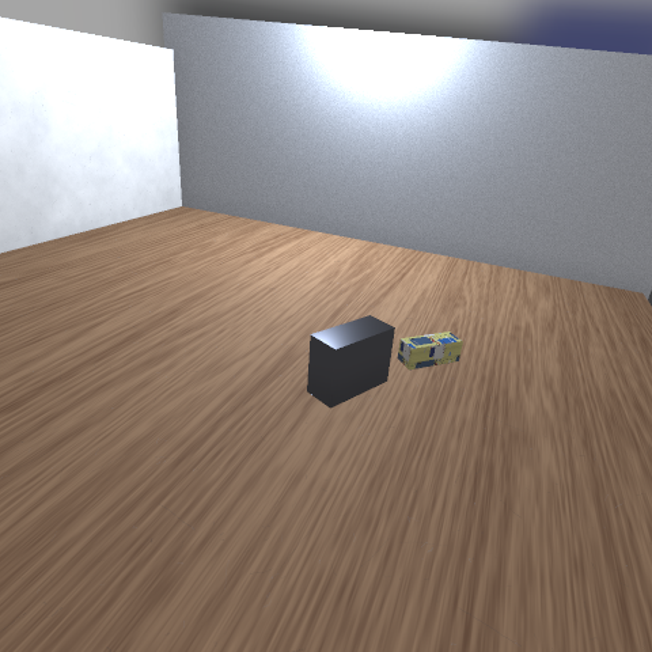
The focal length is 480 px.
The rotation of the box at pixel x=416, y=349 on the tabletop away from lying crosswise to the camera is 23°.
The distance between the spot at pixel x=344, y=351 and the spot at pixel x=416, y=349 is 12.0cm.
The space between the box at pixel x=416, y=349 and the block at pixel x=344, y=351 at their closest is 3.8cm.
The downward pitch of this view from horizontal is 26°.
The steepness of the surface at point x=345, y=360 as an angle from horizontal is 90°.
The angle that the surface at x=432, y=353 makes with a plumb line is 1°.
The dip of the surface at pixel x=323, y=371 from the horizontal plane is 90°.
